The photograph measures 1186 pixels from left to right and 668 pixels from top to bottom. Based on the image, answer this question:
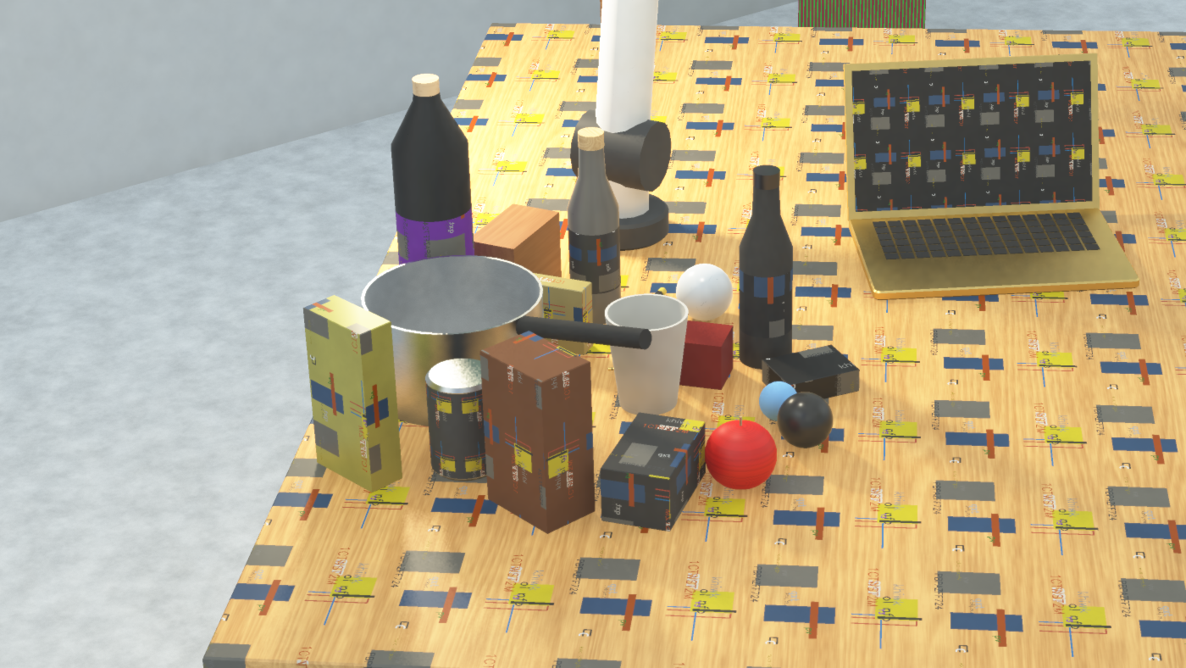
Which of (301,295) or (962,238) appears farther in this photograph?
(301,295)

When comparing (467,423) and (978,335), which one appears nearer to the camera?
(467,423)

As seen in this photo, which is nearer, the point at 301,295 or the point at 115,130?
the point at 301,295

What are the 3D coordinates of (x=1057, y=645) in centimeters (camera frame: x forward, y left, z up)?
(222.2, -42.8, -28.7)

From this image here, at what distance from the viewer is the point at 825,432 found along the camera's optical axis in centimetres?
253.7

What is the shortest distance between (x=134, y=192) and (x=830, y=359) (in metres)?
3.081

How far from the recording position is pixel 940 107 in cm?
303.9

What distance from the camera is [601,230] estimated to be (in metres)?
2.783

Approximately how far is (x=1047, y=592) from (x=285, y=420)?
2394 millimetres

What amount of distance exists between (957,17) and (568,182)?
10.947 ft

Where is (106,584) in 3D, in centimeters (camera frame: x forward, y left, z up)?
(398.7, 80.4, -41.3)

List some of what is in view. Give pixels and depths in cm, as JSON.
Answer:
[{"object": "ball", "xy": [805, 420], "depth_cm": 252.6}]

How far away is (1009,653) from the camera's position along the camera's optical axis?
221.3 cm

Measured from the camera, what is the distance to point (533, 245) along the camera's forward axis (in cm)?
285.9

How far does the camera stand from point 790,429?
2533mm

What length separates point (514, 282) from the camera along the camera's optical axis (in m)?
2.729

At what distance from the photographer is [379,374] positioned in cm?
245.6

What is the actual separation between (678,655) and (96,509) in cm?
219.2
